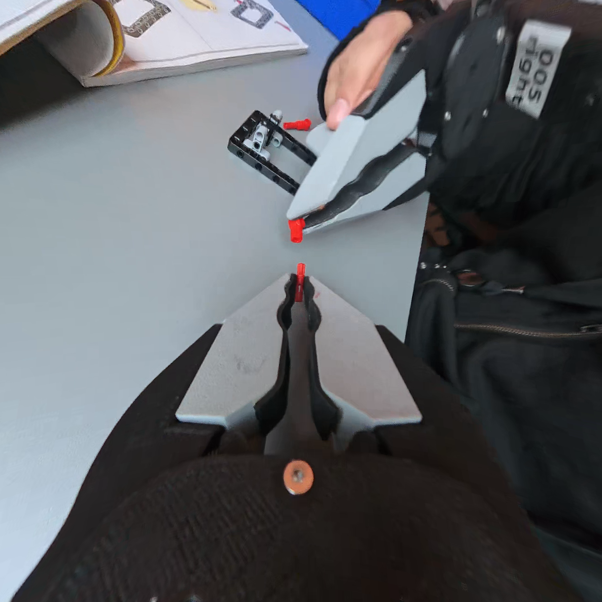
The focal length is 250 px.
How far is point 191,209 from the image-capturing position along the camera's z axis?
0.541 feet

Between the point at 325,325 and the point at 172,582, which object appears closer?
the point at 172,582

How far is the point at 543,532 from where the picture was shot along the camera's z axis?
7.05 inches

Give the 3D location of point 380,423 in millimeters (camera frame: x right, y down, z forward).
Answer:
(20, 31, 63)

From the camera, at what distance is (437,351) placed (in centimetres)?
23.5

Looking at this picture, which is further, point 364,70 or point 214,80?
point 214,80

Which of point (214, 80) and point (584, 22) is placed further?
point (214, 80)

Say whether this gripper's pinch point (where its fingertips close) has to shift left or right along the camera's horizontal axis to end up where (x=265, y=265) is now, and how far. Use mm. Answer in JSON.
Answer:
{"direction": "left", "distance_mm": 25}

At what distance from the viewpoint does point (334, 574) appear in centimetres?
3.9

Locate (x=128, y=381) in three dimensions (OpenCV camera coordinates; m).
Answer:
(-0.081, 0.038, 0.119)

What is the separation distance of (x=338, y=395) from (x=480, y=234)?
0.447m

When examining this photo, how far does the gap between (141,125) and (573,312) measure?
0.362m

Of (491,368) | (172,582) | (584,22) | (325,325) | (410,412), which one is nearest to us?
(172,582)

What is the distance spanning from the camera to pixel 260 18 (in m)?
0.277

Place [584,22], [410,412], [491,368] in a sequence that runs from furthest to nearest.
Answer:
1. [491,368]
2. [584,22]
3. [410,412]

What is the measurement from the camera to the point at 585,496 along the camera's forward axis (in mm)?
167

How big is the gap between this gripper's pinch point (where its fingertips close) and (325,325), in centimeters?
6.3

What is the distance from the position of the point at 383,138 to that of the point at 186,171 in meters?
0.129

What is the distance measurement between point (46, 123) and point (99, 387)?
0.150m

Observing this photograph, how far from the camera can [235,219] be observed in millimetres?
179

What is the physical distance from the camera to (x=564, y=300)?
0.214 m

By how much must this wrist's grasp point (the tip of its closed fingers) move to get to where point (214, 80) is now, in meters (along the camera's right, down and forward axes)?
(-0.074, -0.175, 0.065)

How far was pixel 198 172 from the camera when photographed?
0.582 feet

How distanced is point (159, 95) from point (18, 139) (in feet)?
0.313

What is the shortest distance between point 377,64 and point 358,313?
0.527 ft

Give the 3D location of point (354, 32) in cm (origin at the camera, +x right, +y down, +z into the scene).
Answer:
(3.7, -18.4, 17.3)

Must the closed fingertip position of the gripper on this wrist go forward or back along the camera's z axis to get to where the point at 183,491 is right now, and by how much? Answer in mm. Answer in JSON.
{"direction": "back", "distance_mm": 105}
